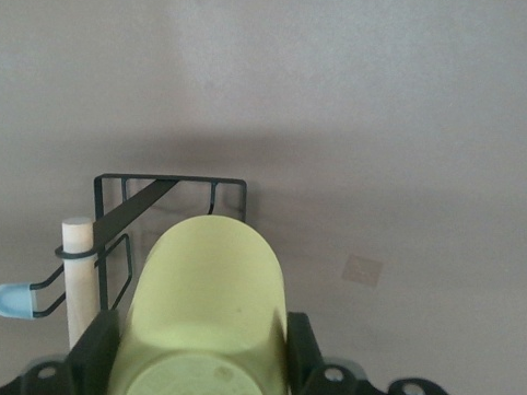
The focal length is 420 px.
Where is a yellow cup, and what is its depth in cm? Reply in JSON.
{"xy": [200, 368], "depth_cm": 11.8}
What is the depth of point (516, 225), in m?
0.336
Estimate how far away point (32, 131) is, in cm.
37.2
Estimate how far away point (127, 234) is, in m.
0.374
